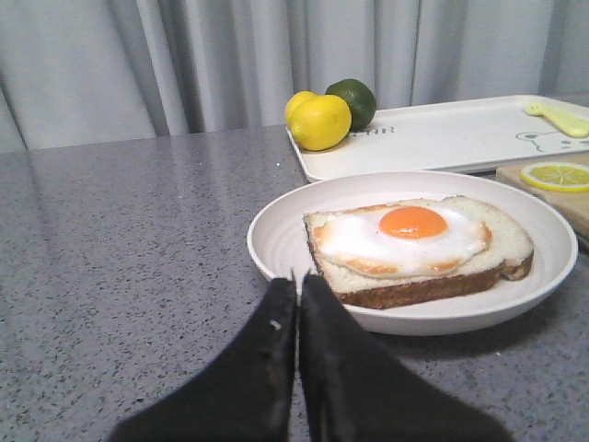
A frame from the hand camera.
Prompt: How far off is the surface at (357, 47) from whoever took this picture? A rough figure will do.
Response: 684 mm

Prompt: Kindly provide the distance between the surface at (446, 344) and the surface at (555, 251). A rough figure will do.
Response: 97 mm

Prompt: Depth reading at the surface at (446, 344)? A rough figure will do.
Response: 225 mm

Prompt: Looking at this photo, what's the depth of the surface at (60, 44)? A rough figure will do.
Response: 624 mm

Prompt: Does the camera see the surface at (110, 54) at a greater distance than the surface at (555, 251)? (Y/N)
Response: Y

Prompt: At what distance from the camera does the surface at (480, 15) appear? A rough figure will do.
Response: 722 mm

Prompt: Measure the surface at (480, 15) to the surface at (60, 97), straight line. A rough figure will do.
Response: 652 mm

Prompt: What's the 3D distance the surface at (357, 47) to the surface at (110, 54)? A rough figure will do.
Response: 356 mm

